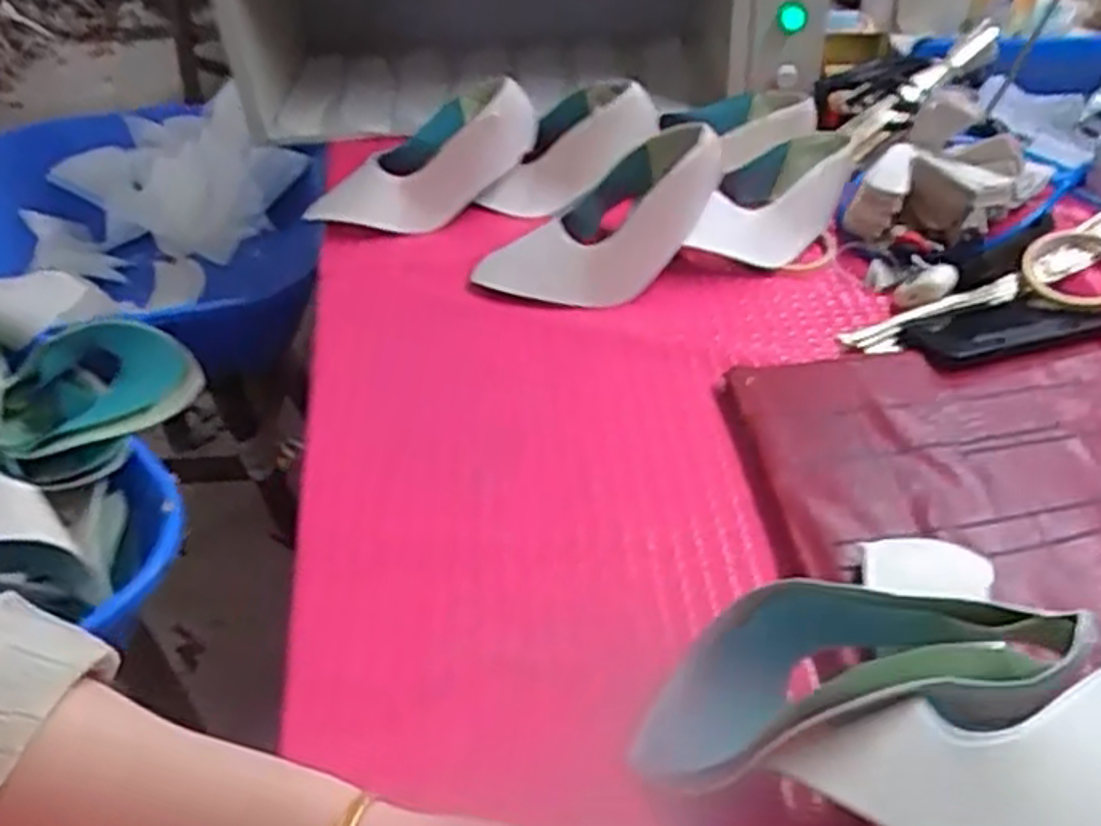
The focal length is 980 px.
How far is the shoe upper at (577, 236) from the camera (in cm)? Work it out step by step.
Edges: (482, 289), (709, 126)
Real size ≈ 25.4 cm
Size in pixels = √((709 - 482)² + (289 - 126)²) = 279 px
Depth = focal length · real size / size in pixels = 980 · 25.4 / 279 = 89.2 cm
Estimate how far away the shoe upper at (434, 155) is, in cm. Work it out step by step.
Edges: (317, 221), (514, 80)
Real size ≈ 25.0 cm
Size in pixels = √((514 - 317)² + (221 - 80)²) = 242 px
Depth = focal length · real size / size in pixels = 980 · 25.0 / 242 = 101.2 cm
